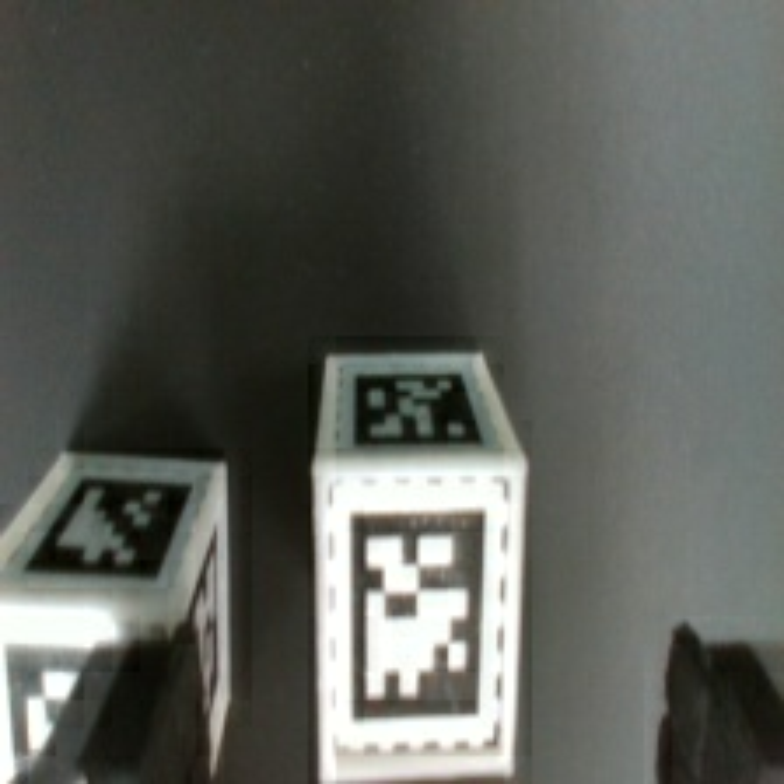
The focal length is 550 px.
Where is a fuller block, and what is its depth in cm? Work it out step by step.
Position in the image: (421, 467)
Edge pixels: (316, 567), (519, 567)
Apparent span = 519 - 316 = 203 px
Physical span ≈ 3.0 cm
Distance = focal length · physical span / apparent span = 550 · 3.0 / 203 = 8.1 cm
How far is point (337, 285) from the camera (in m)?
0.10
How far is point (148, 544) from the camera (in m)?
0.08
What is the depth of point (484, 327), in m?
0.11
